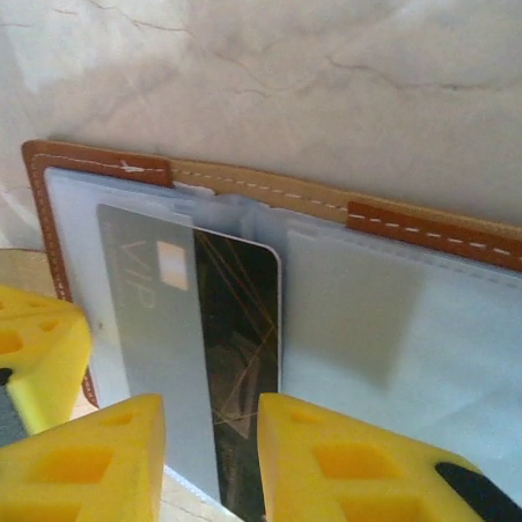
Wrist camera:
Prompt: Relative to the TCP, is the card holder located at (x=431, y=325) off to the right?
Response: yes

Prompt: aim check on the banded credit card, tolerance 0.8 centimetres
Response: no

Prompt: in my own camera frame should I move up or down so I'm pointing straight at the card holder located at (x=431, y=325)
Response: up

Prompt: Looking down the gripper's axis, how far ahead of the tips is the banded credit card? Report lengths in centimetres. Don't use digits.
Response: two centimetres

